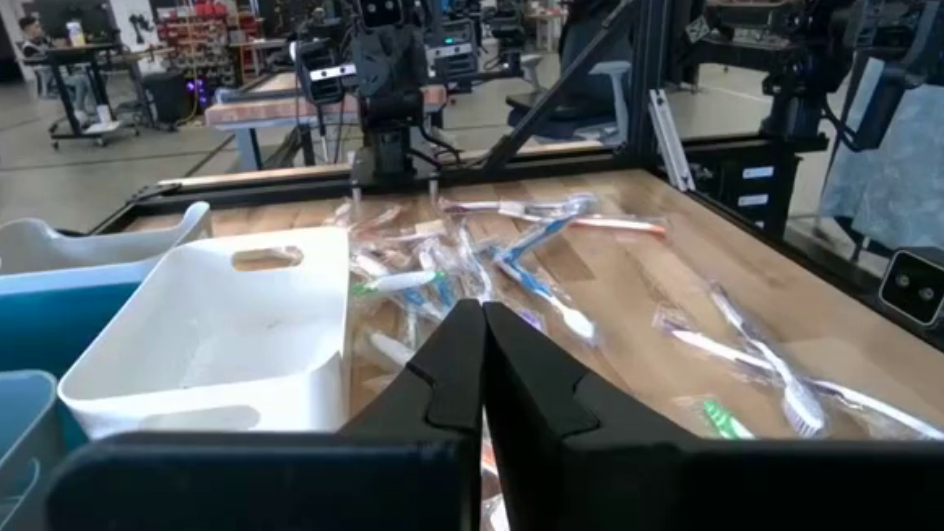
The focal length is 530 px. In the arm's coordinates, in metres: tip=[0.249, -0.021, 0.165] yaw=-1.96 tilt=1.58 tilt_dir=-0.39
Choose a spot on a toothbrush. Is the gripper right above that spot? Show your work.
Toothbrush: at (800, 406)
Where the gripper would land: below the picture
Gap right in the picture: about 0.186 m
Gap up in the picture: about 0.149 m
Picture right, in the arm's axes = (cos(yaw), sin(yaw)) = (cos(-1.96), sin(-1.96)) = (-0.379, -0.925)
Picture up, in the arm's axes = (-sin(yaw), cos(yaw)) = (0.925, -0.379)
Move = gap right * picture right + gap up * picture up = 0.186 * (-0.379, -0.925) + 0.149 * (0.925, -0.379) = (0.067, -0.229) m
Target = tip + move = (0.249, -0.021) + (0.067, -0.229) = (0.316, -0.250) m
Distance to move = sqrt(0.067^2 + (-0.229)^2) = 0.239 m
Lined up (within 0.02 m)? 0.239 >= 0.02, so no
